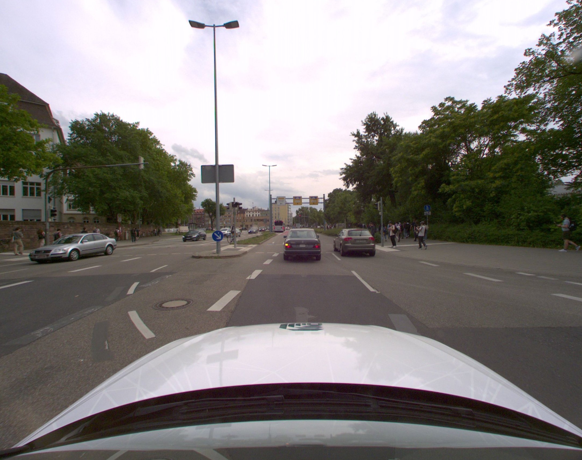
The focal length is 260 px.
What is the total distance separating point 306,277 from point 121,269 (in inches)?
272

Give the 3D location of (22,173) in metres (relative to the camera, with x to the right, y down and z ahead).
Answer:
(-14.55, -3.04, 14.54)

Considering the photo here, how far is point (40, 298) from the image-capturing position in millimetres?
5866

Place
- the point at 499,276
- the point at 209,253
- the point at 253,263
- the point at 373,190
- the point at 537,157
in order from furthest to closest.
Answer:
1. the point at 373,190
2. the point at 537,157
3. the point at 209,253
4. the point at 253,263
5. the point at 499,276

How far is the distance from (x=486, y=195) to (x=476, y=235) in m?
3.28

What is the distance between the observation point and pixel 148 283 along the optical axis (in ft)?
23.0

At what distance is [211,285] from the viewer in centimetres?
661

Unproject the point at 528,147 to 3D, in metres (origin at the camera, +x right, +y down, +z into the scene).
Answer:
(15.95, -5.47, 17.01)

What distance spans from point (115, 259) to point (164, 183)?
30350mm

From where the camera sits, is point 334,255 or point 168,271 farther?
point 334,255

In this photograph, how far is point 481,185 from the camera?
18.1m

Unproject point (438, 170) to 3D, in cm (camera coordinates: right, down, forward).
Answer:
(1461, -578, 2536)

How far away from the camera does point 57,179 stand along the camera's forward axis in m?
29.7

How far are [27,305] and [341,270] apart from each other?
7.84m

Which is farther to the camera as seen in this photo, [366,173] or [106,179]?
[366,173]

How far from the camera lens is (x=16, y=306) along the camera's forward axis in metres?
5.27

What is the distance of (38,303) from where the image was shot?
5.46 metres

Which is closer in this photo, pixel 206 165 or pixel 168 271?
pixel 168 271

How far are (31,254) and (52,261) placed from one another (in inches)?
249

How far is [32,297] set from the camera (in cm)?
605

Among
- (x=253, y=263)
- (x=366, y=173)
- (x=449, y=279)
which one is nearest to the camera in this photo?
(x=449, y=279)

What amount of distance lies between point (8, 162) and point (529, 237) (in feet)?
93.6

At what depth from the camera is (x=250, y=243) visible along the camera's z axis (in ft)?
69.7
